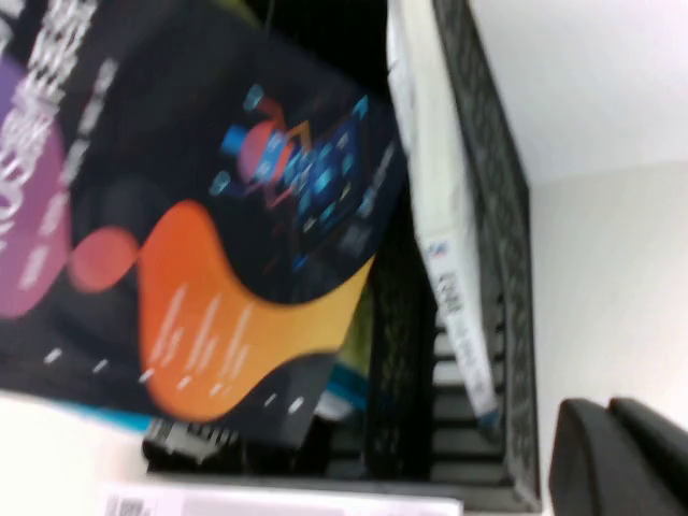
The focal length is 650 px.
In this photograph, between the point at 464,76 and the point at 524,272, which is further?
the point at 524,272

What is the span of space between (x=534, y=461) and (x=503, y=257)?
13.3 centimetres

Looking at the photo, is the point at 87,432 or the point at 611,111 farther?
the point at 87,432

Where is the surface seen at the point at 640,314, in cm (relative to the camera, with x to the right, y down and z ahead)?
(20.6, 2.9, 45.4)

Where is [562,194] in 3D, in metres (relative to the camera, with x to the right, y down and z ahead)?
(0.175, -0.062, 0.522)

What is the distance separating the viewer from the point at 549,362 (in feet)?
1.523

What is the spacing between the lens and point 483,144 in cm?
36.1

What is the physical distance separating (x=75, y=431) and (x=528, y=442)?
1.344 feet

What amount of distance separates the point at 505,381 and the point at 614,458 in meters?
0.288

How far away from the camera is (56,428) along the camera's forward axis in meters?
0.610

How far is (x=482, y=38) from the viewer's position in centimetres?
41.3

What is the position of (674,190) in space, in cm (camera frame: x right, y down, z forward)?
(24.5, -6.0, 48.5)

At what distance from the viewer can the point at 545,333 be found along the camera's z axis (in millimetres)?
474

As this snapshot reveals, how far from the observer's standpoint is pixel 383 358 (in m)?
0.418

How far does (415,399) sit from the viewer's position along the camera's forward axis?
0.464m

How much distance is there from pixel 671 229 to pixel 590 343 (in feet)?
0.338

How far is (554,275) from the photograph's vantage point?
0.493 metres

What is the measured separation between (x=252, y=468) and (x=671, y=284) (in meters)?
0.310

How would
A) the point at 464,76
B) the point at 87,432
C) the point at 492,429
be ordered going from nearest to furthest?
the point at 464,76 → the point at 492,429 → the point at 87,432

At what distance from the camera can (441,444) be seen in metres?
0.461

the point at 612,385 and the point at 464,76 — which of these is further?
the point at 612,385

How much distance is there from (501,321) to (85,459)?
40.1 centimetres

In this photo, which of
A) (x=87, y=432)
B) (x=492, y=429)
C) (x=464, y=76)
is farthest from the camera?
(x=87, y=432)
